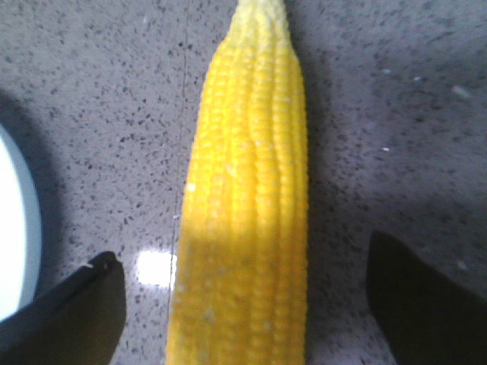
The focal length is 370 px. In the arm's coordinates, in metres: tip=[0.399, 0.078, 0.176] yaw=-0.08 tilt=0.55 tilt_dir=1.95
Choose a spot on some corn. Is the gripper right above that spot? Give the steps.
Corn: pixel (239, 299)
Going straight down, the gripper lands at: (257, 272)
Gap right in the image ≈ -0.006 m
Gap up in the image ≈ -0.009 m
Image right, in the arm's axes = (cos(yaw), sin(yaw)) = (cos(-0.08), sin(-0.08)) = (0.997, -0.080)
Image up, in the arm's axes = (-sin(yaw), cos(yaw)) = (0.080, 0.997)
Move = gap right · image right + gap up · image up = -0.006 · (0.997, -0.080) + (-0.009) · (0.080, 0.997) = (-0.007, -0.008) m
Target = tip + move = (0.399, 0.078) + (-0.007, -0.008) = (0.392, 0.070) m
Length of the move = √((-0.007)² + (-0.008)²) = 0.011 m
Lined up (within 0.02 m)? 0.011 < 0.02, so yes
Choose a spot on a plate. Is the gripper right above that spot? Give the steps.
Plate: pixel (19, 204)
Going straight down, the gripper lands at: (257, 272)
Gap right in the image ≈ -0.122 m
Gap up in the image ≈ 0.028 m
Image right, in the arm's axes = (cos(yaw), sin(yaw)) = (cos(-0.08), sin(-0.08)) = (0.997, -0.080)
Image up, in the arm's axes = (-sin(yaw), cos(yaw)) = (0.080, 0.997)
Move = gap right · image right + gap up · image up = -0.122 · (0.997, -0.080) + 0.028 · (0.080, 0.997) = (-0.119, 0.038) m
Target = tip + move = (0.399, 0.078) + (-0.119, 0.038) = (0.280, 0.116) m
Length of the move = √((-0.119)² + 0.038²) = 0.125 m
Lined up (within 0.02 m)? 0.125 ≥ 0.02, so no
